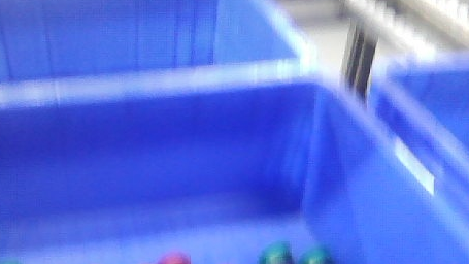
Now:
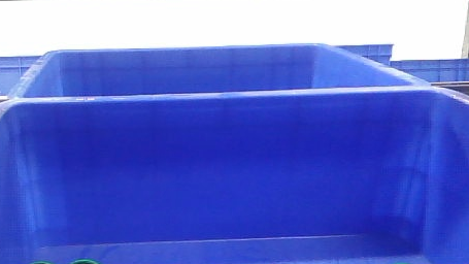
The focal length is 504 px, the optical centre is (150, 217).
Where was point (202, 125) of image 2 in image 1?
[108, 120]
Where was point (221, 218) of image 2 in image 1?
[130, 194]
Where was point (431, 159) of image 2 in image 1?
[312, 140]
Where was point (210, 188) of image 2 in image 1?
[119, 171]
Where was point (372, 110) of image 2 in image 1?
[264, 99]
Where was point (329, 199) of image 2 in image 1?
[226, 171]
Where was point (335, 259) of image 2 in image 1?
[230, 226]
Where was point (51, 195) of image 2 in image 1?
out of view
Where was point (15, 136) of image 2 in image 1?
out of view
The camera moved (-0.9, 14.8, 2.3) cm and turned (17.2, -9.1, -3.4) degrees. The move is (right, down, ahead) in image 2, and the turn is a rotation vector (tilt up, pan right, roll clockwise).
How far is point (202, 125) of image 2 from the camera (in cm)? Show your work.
Same point in image 1: (108, 120)
Lens distortion: small
Without the rotation = (108, 120) rotated by (-17.2, 9.1, 3.4) degrees = (190, 273)
Shift in y = 273 - 125 = 148 px
Pixels from centre = 273 - 217 = 56 px
Depth = (focal length * move down - pixels from centre * move ahead) / shift = (504 * 14.8 - 56 * 2.3) / 148 = (7459.2 - 128.8) / 148 = 7330.4 / 148 = 49.5 cm
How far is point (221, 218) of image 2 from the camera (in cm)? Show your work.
Same point in image 1: (130, 194)
Lens distortion: small
Without the rotation = (130, 194) rotated by (-17.2, 9.1, 3.4) degrees = (208, 350)
Shift in y = 350 - 218 = 132 px
Pixels from centre = 350 - 217 = 133 px
Depth = (focal length * move down - pixels from centre * move ahead) / shift = (504 * 14.8 - 133 * 2.3) / 132 = (7459.2 - 305.9) / 132 = 7153.3 / 132 = 54.2 cm
